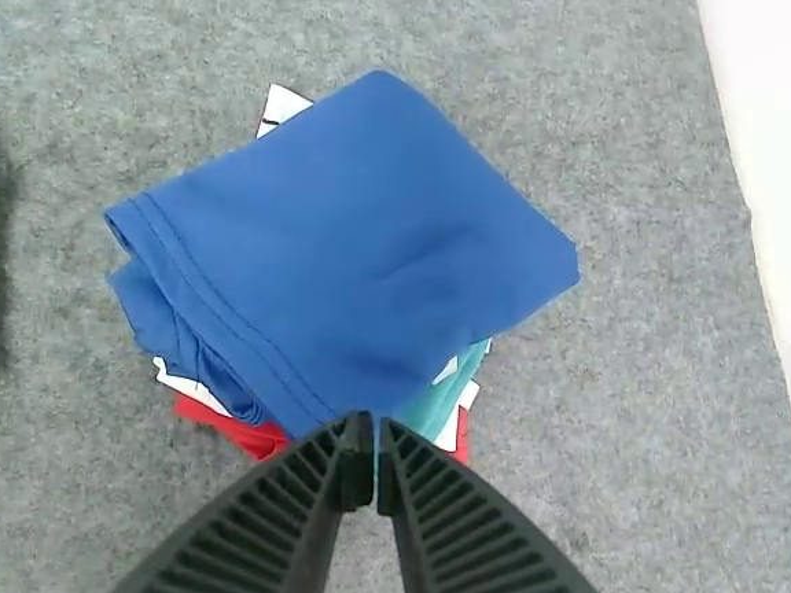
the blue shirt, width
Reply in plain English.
The blue shirt: about 0.175 meters.
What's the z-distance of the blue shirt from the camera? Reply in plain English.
About 0.268 meters.
